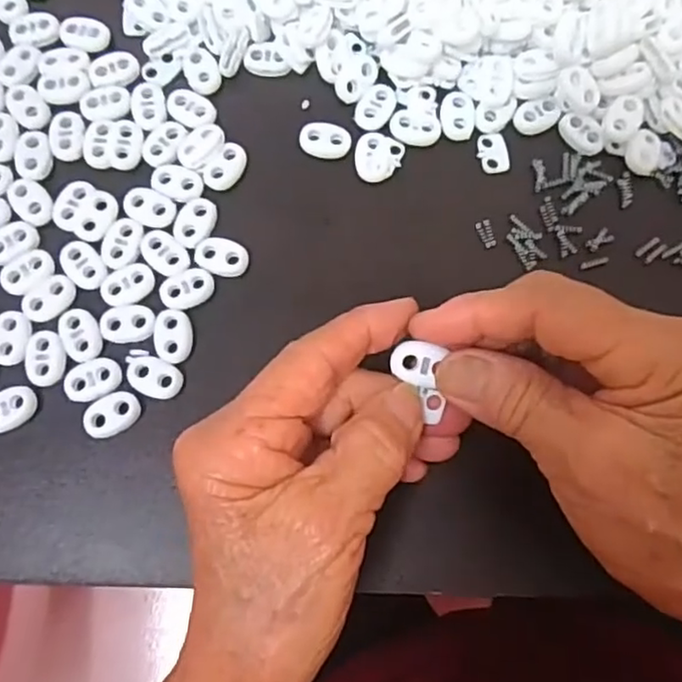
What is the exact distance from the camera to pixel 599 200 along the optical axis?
284mm

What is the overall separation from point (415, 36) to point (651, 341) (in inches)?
6.90

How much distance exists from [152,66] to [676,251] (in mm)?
246

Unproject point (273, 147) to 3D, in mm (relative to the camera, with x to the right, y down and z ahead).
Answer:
(-30, -86, 287)

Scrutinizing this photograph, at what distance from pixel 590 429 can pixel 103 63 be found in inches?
10.10

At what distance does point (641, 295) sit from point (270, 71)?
19.1 cm

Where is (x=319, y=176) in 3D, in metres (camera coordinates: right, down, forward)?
(-0.010, -0.072, 0.286)

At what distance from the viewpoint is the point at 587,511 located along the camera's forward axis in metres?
0.18

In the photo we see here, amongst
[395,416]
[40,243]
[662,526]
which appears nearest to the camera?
[662,526]

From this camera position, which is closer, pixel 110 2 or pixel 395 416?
pixel 395 416

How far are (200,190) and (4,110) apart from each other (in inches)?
3.73

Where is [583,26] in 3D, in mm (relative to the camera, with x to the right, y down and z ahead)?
(102, -133, 274)

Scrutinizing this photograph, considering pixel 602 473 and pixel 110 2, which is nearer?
pixel 602 473

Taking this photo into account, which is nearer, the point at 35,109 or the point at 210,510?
the point at 210,510

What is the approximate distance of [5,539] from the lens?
0.26 m

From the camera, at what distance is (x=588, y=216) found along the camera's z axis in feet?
0.93

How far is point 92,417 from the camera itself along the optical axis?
257mm

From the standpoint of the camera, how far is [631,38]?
27.1 cm

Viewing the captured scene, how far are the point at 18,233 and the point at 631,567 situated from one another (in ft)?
0.85

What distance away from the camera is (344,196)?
28.5 centimetres

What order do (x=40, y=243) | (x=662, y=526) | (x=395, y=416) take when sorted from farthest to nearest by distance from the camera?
(x=40, y=243)
(x=395, y=416)
(x=662, y=526)

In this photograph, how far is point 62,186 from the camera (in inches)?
11.00

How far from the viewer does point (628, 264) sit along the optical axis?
27.9 cm
